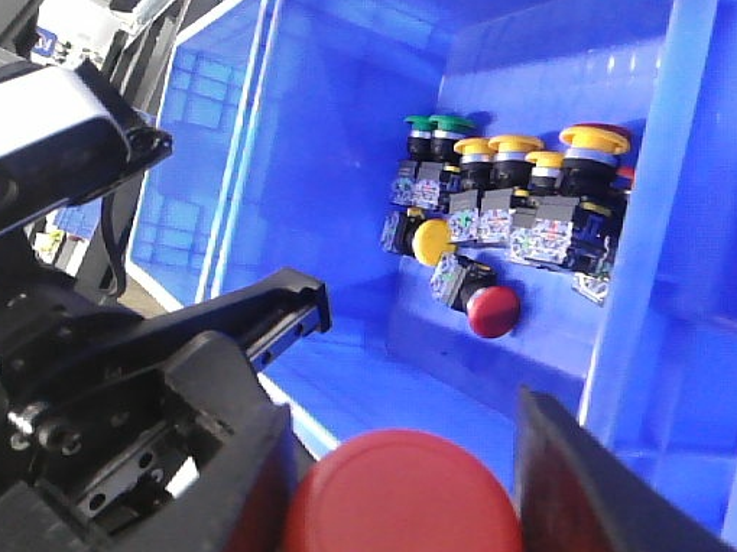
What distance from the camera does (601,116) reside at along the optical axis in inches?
16.67

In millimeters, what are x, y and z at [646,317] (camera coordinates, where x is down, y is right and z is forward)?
(12, 80, 201)

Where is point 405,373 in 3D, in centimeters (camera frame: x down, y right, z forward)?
(7.6, 2.9, 55.5)

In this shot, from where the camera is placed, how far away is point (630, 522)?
3.02 inches

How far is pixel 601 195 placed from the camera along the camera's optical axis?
0.38 m

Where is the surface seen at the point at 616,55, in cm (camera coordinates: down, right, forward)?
(-13.6, 15.3, 42.9)

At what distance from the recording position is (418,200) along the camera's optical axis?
0.58m

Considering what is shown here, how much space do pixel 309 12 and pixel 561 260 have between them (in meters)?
0.32

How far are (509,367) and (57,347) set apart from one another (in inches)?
13.17

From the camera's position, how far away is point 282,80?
577 millimetres

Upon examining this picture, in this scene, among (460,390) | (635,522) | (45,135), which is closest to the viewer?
(635,522)

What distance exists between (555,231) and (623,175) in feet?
0.16

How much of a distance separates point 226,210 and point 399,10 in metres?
0.22

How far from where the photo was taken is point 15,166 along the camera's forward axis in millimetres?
169

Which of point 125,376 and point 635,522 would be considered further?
point 125,376

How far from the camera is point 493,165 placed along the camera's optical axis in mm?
483

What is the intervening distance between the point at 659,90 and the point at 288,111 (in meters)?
0.42

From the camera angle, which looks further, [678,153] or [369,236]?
[369,236]

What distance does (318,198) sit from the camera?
60.0 centimetres

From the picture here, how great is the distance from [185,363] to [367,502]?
0.10m

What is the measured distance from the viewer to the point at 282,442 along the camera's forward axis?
10.2 centimetres

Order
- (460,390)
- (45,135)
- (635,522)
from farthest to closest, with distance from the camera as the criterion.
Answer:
(460,390) > (45,135) > (635,522)
